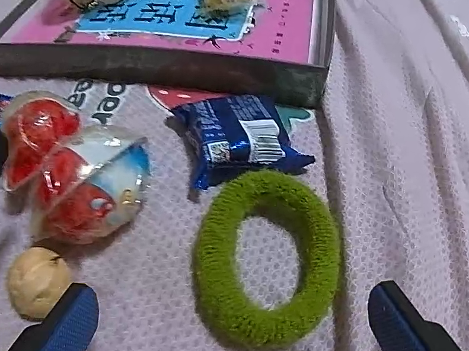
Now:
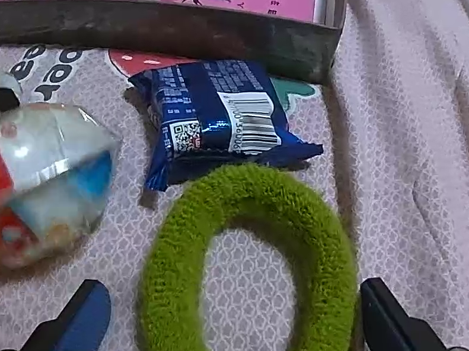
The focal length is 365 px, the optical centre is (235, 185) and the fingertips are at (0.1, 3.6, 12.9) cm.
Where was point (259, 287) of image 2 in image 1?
[273, 254]
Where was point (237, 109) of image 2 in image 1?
[253, 132]
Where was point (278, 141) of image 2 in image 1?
[283, 154]
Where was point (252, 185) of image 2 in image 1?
[267, 184]
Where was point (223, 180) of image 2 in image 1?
[248, 181]
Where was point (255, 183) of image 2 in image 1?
[269, 182]
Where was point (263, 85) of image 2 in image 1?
[271, 114]
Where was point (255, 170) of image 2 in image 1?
[269, 174]
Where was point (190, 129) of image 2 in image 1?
[222, 147]
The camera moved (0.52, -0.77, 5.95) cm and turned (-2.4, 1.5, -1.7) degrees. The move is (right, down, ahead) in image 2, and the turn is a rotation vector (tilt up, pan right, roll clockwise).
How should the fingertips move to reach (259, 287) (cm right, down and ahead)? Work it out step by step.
In image 1: (273, 254)
Lens distortion: small
With the camera's turn undone = (273, 254) rotated by (2.4, -1.5, 1.7) degrees = (261, 239)
Shift in y = 239 - 287 = -48 px
Pixels from centre = 239 - 185 = 54 px
Depth = (focal length · move down - pixels from centre · move ahead) / shift = (365 · (-0.77) - 54 · 5.95) / (-48) = (-281.05 - 321.3) / (-48) = -602.35 / (-48) = 12.5 cm
Right of the camera = (x - centre x) · depth / focal length = (259 - 235) · 12.5 / 365 = 0.8 cm
Down from the camera = (y - centre y) · depth / focal length = (287 - 185) · 12.5 / 365 = 3.5 cm
From the fingertips = (right, down, depth) - fingertips = (0.8, 3.5, 12.5) - (0.1, 3.6, 12.9) = (0.7, -0.1, -0.4) cm
Between the fingers? yes
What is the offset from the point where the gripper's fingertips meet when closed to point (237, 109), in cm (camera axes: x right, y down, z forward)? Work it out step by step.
In image 1: (253, 132)
Lens distortion: small
With the camera's turn undone = (253, 132) rotated by (2.4, -1.5, 1.7) degrees = (245, 117)
Shift in x = 245 - 237 = 8 px, too small to triangulate
Depth ≈ 13.8 cm
Right of the camera = (x - centre x) · depth / focal length = (237 - 235) · 13.8 / 365 = 0.1 cm
Down from the camera = (y - centre y) · depth / focal length = (109 - 185) · 13.8 / 365 = -2.9 cm
From the fingertips = (right, down, depth) - fingertips = (0.1, -2.9, 13.8) - (0.1, 3.6, 12.9) = (0.0, -6.5, 0.9) cm
Between the fingers? no
